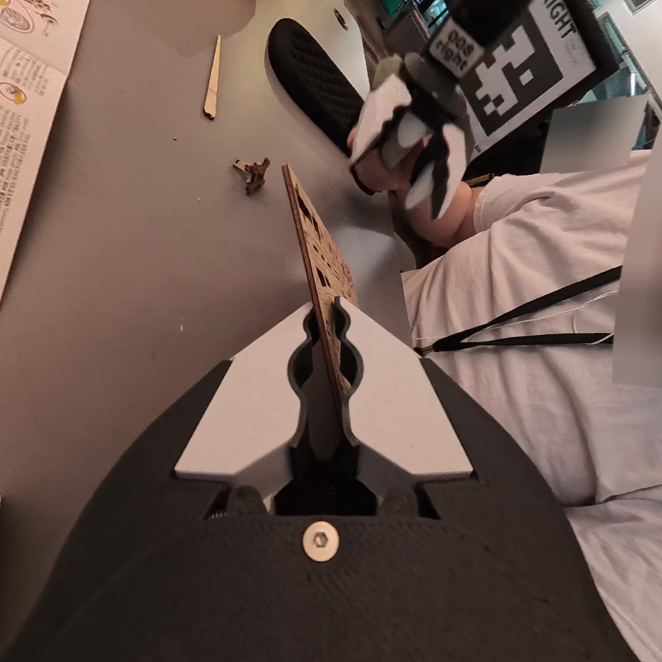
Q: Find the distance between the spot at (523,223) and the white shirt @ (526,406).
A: ~21.5 centimeters
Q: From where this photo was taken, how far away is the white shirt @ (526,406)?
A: ~31.1 centimeters
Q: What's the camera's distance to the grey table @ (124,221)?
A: ~16.9 centimeters
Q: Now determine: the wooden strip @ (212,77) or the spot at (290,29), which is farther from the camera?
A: The spot at (290,29)
